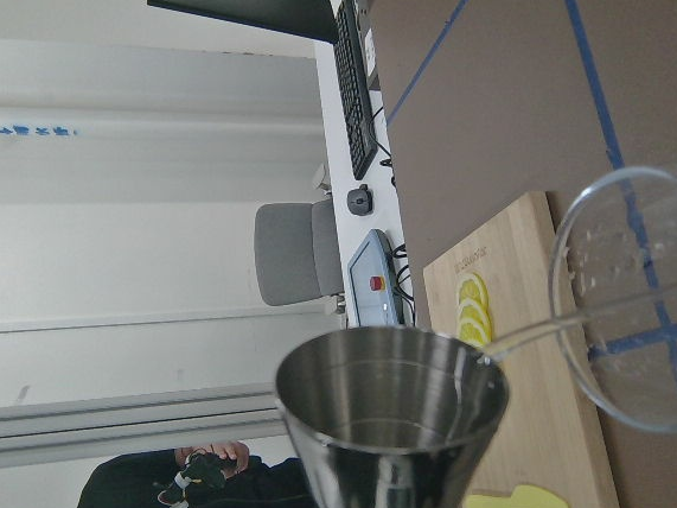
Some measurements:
**Question:** In terms of depth, which comes first from the camera: pixel 371,170 or pixel 108,124?
**Answer:** pixel 371,170

**Question:** How far is pixel 350,68 from where the picture was taken?
**Answer:** around 4.3 ft

**Question:** Which lies at a shorter distance from the camera: pixel 203,90 or pixel 217,398?
**Answer:** pixel 217,398

